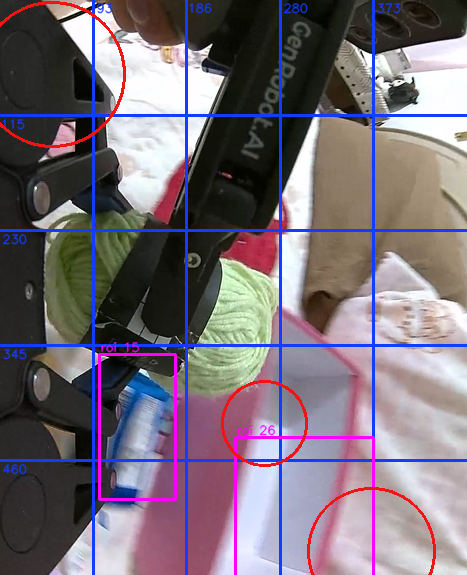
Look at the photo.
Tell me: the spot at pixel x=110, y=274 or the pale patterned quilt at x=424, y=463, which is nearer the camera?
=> Of the spot at pixel x=110, y=274 and the pale patterned quilt at x=424, y=463, the one in front from the camera's view is the spot at pixel x=110, y=274.
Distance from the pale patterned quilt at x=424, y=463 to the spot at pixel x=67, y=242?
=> In the real scene, the spot at pixel x=67, y=242 and the pale patterned quilt at x=424, y=463 are separated by 44.3 centimetres, point to point.
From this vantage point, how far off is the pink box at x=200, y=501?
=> Measured from the camera, the pink box at x=200, y=501 is 20.0 centimetres away.
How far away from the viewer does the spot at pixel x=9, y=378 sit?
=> The depth at the spot at pixel x=9, y=378 is 4.4 centimetres.
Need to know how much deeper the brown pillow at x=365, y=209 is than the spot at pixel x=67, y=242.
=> The distance from the camera to the brown pillow at x=365, y=209 exceeds that to the spot at pixel x=67, y=242 by 42.1 centimetres.
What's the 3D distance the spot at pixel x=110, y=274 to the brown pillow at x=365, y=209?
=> Measured point to point, the spot at pixel x=110, y=274 and the brown pillow at x=365, y=209 are 52.9 centimetres apart.
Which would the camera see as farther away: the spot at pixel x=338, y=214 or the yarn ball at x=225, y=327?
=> Of the pair the spot at pixel x=338, y=214 and the yarn ball at x=225, y=327, the one farther out is the spot at pixel x=338, y=214.
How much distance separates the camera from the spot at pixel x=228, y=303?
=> Along the camera's viewing axis, the spot at pixel x=228, y=303 is 13.0 centimetres out.
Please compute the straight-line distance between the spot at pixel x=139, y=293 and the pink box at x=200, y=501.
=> The 3D distance between the spot at pixel x=139, y=293 and the pink box at x=200, y=501 comes to 18.7 centimetres.
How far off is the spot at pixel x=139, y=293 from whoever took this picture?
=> From where the picture was taken, the spot at pixel x=139, y=293 is about 10.5 centimetres away.
